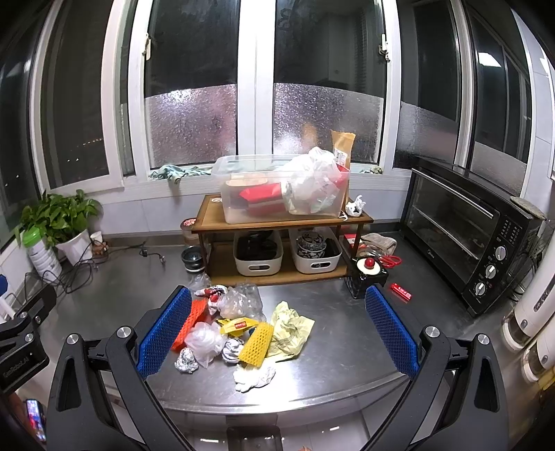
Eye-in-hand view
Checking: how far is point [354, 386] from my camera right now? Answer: Maybe 325 mm.
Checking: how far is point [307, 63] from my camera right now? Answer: Maybe 540 mm.
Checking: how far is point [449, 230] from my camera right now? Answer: Maybe 562 mm.
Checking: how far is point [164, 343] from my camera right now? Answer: Maybe 77 mm.
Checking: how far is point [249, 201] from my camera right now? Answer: Maybe 500 mm.
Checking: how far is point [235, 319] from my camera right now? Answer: Maybe 405 mm.
